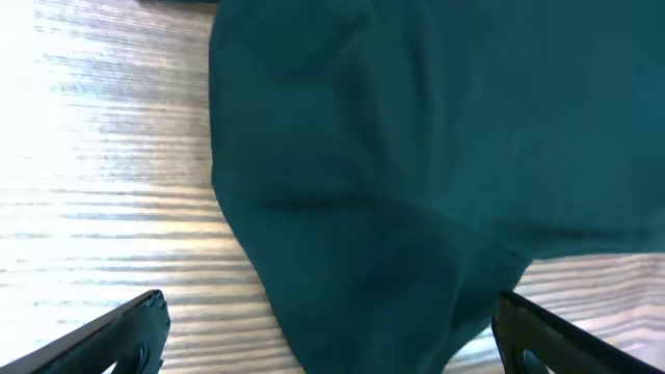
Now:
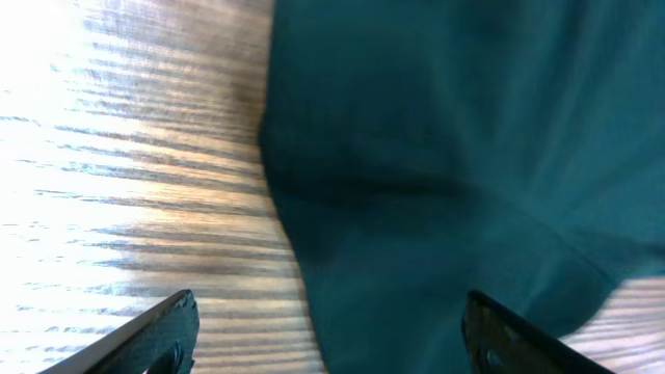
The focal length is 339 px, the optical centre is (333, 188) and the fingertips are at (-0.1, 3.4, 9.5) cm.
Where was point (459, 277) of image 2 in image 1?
[394, 271]
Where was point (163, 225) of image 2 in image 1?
[153, 251]
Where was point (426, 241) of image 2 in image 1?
[358, 246]
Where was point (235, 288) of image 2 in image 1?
[213, 295]
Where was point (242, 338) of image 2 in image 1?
[224, 338]
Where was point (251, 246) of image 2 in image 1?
[221, 261]
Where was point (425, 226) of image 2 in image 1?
[354, 234]
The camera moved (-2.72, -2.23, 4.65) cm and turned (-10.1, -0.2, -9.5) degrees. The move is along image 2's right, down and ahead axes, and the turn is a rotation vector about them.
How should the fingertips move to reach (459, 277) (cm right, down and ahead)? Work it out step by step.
Same point in image 1: (394, 271)
Lens distortion: small
Without the rotation = (394, 271) rotated by (10.1, 0.2, 9.5) degrees = (384, 219)
Parallax in x = 384 - 459 = -75 px
Pixels from centre = 384 - 333 = 51 px
Depth = (focal length · move right - pixels from centre · move ahead) / parallax = (339 · (-2.72) - 51 · 4.65) / (-75) = (-922.08 - 237.15) / (-75) = -1159.23 / (-75) = 15.5 cm
Right of the camera = (x - centre x) · depth / focal length = (459 - 333) · 15.5 / 339 = 5.8 cm
Down from the camera = (y - centre y) · depth / focal length = (277 - 188) · 15.5 / 339 = 4.1 cm
Offset = (right, down, depth) - fingertips = (5.8, 4.1, 15.5) - (-0.1, 3.4, 9.5) = (5.9, 0.7, 6.0) cm
Is that point where the fingertips would close? no
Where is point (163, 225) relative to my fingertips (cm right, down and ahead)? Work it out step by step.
Same point in image 1: (153, 251)
Lens distortion: small
Without the rotation = (153, 251) rotated by (10.1, 0.2, 9.5) degrees = (153, 161)
Parallax in y = 161 - 225 = -64 px
Pixels from centre = 161 - 188 = -27 px
Depth = (focal length · move down - pixels from centre · move ahead) / parallax = (339 · (-2.23) - (-27) · 4.65) / (-64) = (-755.97 - (-125.55)) / (-64) = -630.42 / (-64) = 9.9 cm
Right of the camera = (x - centre x) · depth / focal length = (163 - 333) · 9.9 / 339 = -5.0 cm
Down from the camera = (y - centre y) · depth / focal length = (225 - 188) · 9.9 / 339 = 1.1 cm
Offset = (right, down, depth) - fingertips = (-5.0, 1.1, 9.9) - (-0.1, 3.4, 9.5) = (-4.9, -2.3, 0.4) cm
Is that point where the fingertips would close? no
